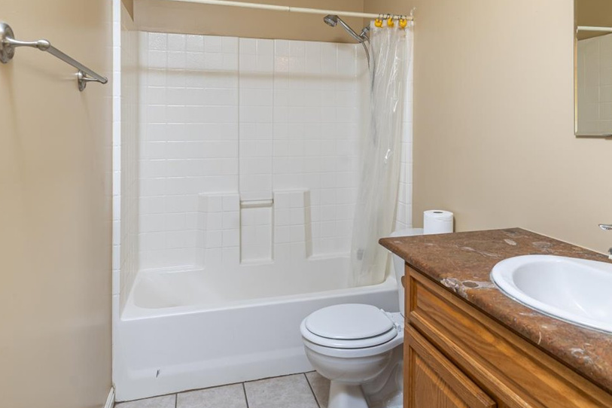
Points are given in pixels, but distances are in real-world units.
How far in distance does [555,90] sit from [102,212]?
180 centimetres

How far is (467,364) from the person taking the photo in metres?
0.95

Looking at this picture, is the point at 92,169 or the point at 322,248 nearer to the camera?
the point at 92,169

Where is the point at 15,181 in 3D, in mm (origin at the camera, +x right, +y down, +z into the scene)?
(-661, -53, 996)

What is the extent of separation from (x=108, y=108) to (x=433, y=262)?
159 cm

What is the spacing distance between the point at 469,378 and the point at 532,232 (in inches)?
26.4

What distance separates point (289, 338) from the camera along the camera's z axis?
84.6 inches

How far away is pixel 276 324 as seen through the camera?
2.11 metres

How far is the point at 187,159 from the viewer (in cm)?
268

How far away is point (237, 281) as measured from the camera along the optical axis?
277cm

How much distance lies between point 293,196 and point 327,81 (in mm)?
817

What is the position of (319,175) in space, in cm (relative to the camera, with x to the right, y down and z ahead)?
(10, -20, 291)

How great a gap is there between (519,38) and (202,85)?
6.14 feet

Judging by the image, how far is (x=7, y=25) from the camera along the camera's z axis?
90 centimetres

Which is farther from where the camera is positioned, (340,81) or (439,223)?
(340,81)

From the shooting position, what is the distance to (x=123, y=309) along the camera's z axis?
6.71 feet

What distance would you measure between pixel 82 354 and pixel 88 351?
81mm

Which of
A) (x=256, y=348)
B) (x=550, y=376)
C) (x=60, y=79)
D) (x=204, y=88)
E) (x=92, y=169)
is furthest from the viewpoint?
(x=204, y=88)

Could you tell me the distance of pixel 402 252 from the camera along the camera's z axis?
119 centimetres

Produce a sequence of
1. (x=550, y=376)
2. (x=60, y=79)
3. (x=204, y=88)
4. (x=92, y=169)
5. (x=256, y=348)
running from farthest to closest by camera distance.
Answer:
(x=204, y=88) → (x=256, y=348) → (x=92, y=169) → (x=60, y=79) → (x=550, y=376)

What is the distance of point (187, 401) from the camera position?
79.1 inches

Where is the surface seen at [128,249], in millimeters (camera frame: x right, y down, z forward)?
(-928, 237, 2271)
